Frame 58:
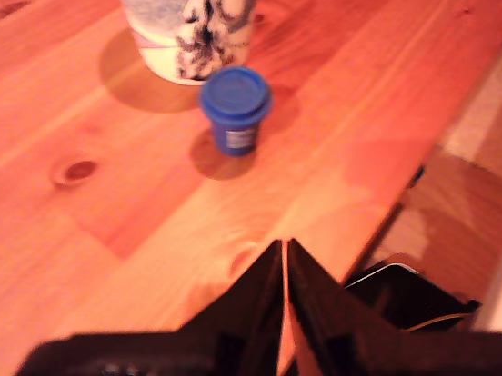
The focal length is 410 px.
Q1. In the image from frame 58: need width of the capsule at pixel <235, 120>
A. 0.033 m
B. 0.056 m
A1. A.

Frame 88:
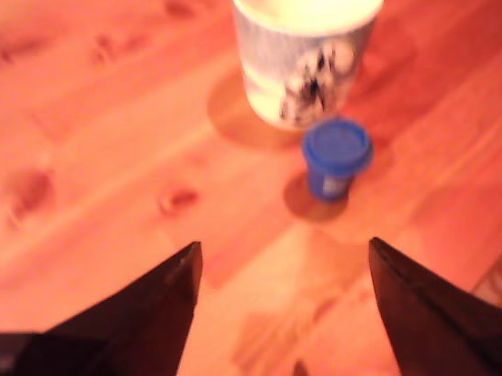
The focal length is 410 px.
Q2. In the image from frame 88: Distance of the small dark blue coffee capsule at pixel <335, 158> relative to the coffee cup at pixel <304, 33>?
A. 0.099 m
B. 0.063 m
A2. B.

